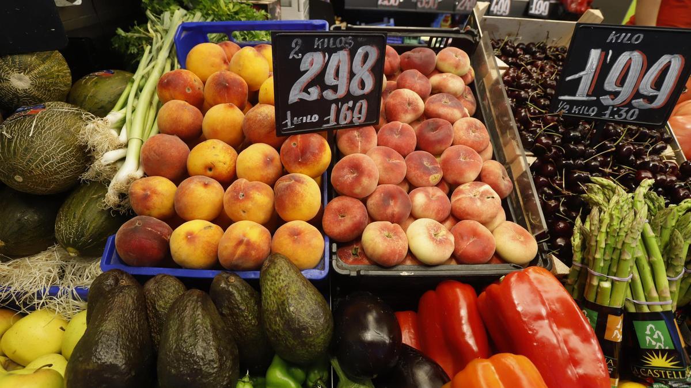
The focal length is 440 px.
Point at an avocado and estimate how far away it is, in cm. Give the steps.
Location: (293, 312)
Edge pixels: (272, 254), (313, 361)
Span in the image = sqrt((313 - 272)^2 + (361 - 254)^2) = 115 px
Physical span: about 12.4 cm
Distance from the camera = focal length * physical span / span in the image = 440 * 12.4 / 115 = 47.4 cm
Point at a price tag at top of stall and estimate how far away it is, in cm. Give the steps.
Location: (326, 79)
Edge pixels: (275, 96), (383, 62)
Span in the image = sqrt((383 - 275)^2 + (96 - 62)^2) = 113 px
Physical span: about 14.9 cm
Distance from the camera = focal length * physical span / span in the image = 440 * 14.9 / 113 = 58.0 cm
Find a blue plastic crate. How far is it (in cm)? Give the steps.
Location: (211, 274)
Edge pixels: (101, 268), (329, 249)
Span in the image = sqrt((329 - 101)^2 + (268 - 249)^2) = 229 px
Physical span: about 29.0 cm
Distance from the camera = focal length * physical span / span in the image = 440 * 29.0 / 229 = 55.7 cm
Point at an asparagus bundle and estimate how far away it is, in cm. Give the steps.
Location: (607, 242)
Edge pixels: (594, 302), (619, 185)
Span in the image = sqrt((619 - 594)^2 + (302 - 185)^2) = 120 px
Physical span: about 15.6 cm
Distance from the camera = focal length * physical span / span in the image = 440 * 15.6 / 120 = 57.2 cm
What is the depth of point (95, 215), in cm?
63.7
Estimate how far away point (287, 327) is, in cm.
46.1
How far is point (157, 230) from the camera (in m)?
0.56
